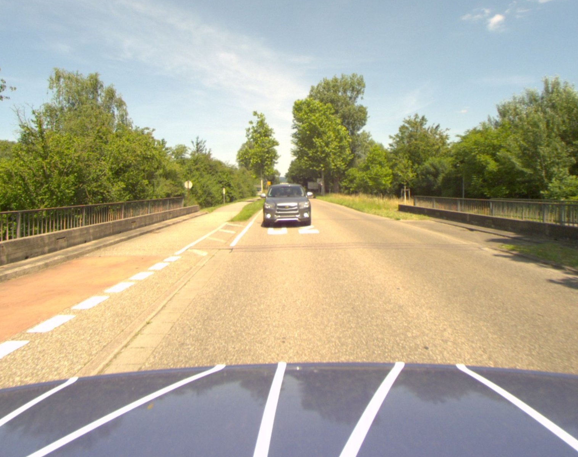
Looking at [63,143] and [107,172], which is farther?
[63,143]

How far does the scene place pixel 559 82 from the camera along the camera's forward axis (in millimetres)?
27346

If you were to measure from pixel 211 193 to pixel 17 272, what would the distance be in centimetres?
2677

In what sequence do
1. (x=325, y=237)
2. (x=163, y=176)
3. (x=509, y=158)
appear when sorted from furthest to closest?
1. (x=509, y=158)
2. (x=163, y=176)
3. (x=325, y=237)

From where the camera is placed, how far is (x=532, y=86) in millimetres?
28804

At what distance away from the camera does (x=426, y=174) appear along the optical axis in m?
48.2

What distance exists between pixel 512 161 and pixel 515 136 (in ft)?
6.59

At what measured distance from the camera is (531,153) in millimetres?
24963

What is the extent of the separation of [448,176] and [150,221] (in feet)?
113

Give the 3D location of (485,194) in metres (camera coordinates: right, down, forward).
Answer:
(17.30, -3.08, 30.90)

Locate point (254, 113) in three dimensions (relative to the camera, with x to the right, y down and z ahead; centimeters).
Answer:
(-430, -1413, 4130)

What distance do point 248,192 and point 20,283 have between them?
58031 mm

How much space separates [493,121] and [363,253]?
3013cm

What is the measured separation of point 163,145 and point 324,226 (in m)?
16.0

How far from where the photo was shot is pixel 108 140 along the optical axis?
71.9 ft

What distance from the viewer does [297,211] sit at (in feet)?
42.8

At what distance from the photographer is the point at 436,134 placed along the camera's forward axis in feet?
174

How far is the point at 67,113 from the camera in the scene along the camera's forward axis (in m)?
30.7

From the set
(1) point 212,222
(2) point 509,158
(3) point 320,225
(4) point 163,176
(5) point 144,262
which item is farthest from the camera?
(2) point 509,158

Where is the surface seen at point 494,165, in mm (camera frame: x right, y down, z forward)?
(16098, -4972, 27239)

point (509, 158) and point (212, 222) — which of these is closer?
point (212, 222)

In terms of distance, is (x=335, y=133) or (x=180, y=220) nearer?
(x=180, y=220)

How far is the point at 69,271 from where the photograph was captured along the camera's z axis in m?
7.05
